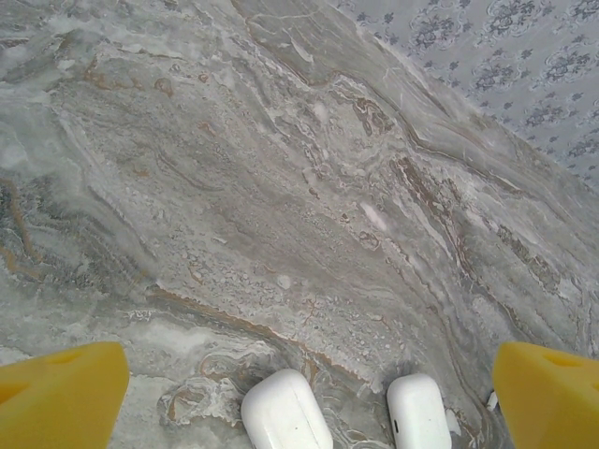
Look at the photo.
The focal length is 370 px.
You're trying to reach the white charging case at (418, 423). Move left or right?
right
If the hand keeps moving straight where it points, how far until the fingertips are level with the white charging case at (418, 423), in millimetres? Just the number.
94
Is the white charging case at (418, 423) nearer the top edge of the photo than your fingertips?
no
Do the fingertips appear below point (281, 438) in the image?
no
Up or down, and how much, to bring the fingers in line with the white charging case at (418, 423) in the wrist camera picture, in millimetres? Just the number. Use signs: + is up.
-156
